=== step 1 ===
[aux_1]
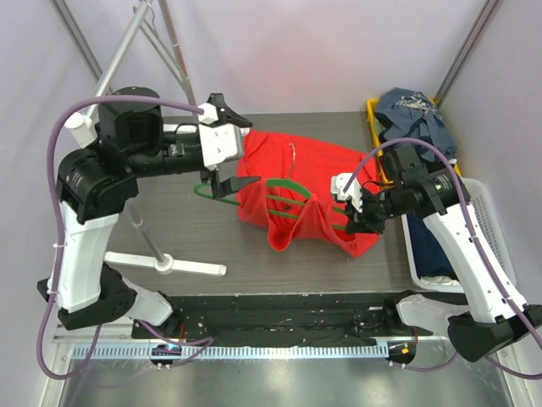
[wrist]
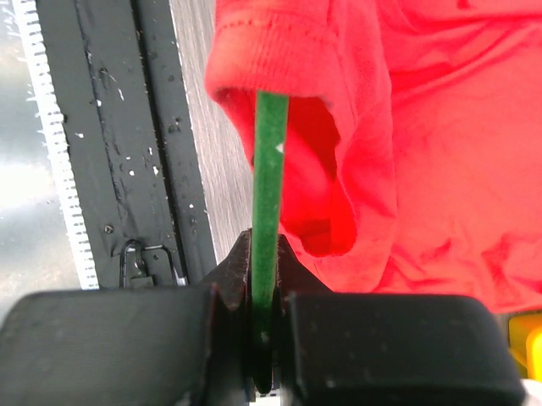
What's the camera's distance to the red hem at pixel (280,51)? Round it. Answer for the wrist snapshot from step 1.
roughly 6 centimetres

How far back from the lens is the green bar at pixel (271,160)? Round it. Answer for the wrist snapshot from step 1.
roughly 7 centimetres

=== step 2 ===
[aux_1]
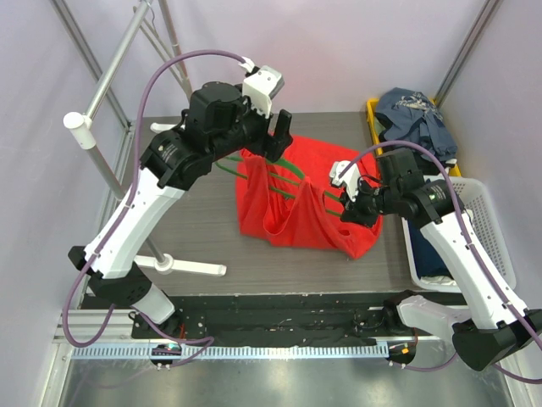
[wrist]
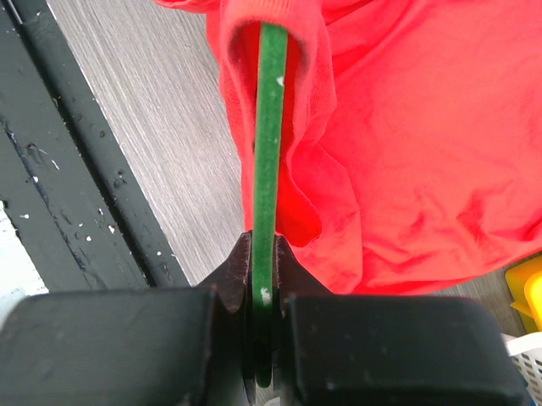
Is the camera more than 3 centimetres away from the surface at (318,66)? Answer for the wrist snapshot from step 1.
yes

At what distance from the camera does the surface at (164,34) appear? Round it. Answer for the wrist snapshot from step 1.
roughly 37 centimetres

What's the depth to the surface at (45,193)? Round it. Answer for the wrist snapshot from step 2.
roughly 37 centimetres

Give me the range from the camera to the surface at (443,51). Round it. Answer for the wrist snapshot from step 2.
roughly 36 centimetres

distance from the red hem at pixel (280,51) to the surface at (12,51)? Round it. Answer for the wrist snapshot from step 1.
roughly 44 centimetres

